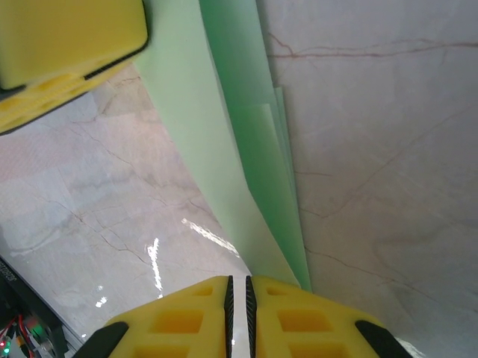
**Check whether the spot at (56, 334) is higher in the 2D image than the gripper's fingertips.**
No.

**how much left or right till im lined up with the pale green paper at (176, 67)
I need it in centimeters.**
1.8 centimeters to the left.

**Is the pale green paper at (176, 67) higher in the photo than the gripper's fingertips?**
Yes.

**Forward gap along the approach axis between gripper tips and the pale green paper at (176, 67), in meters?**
0.018 meters.

